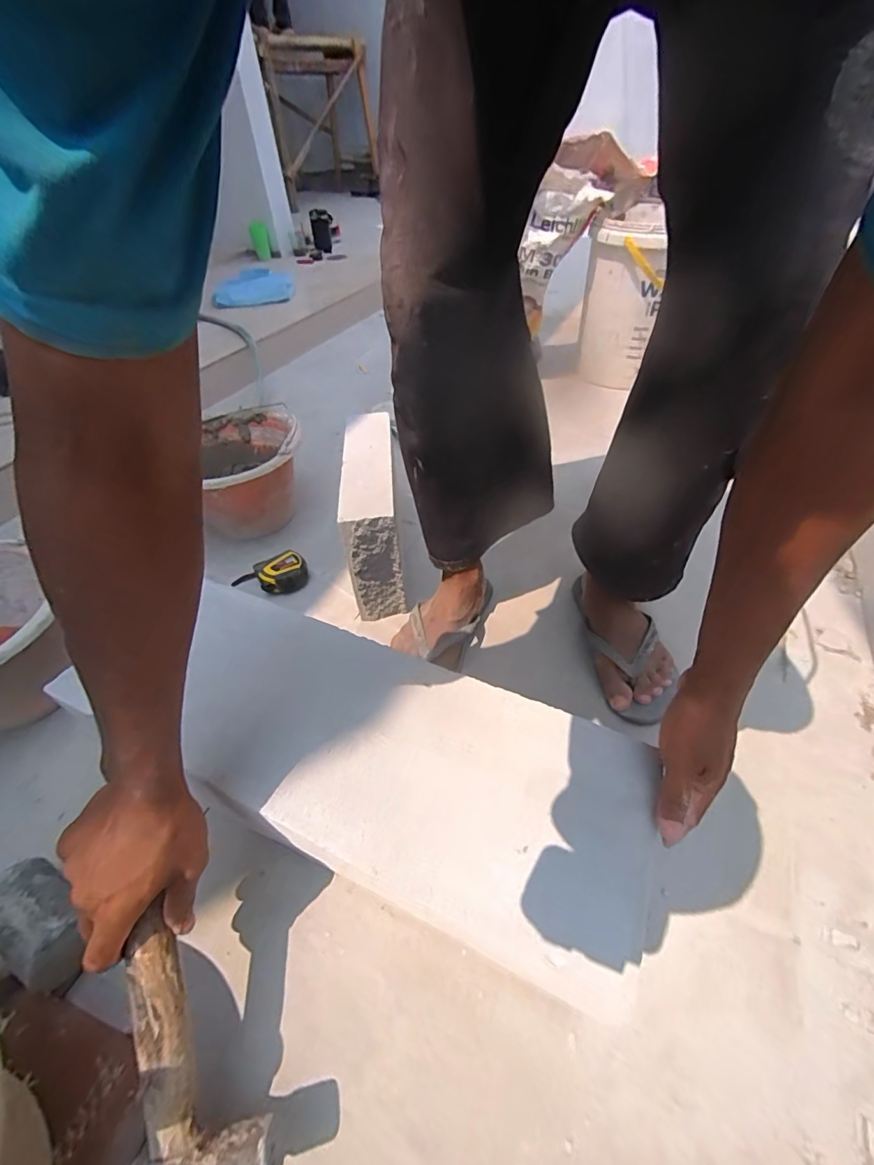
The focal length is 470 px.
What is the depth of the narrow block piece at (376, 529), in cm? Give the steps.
Opposite edges: (360, 415), (378, 621)
Actual span ≈ 32.9 cm
Apparent span = √((378 − 360)² + (621 − 415)²) = 207 px
Distance = focal length × actual span / apparent span = 470 × 32.9 / 207 = 74.7 cm
